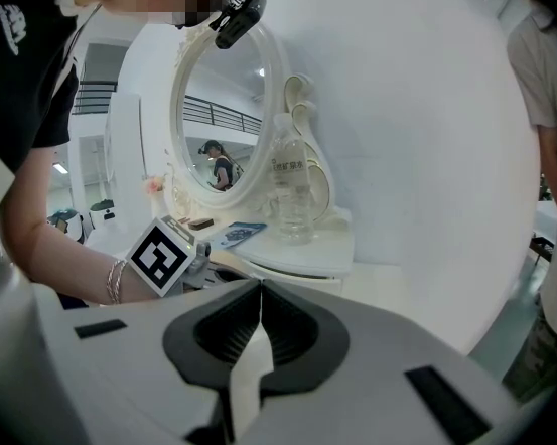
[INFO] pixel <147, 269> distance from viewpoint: 13 centimetres
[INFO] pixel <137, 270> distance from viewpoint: 13 centimetres
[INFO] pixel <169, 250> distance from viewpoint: 14 centimetres
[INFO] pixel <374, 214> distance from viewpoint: 30 centimetres
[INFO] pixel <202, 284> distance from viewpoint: 17 centimetres
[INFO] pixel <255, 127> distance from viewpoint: 35 centimetres
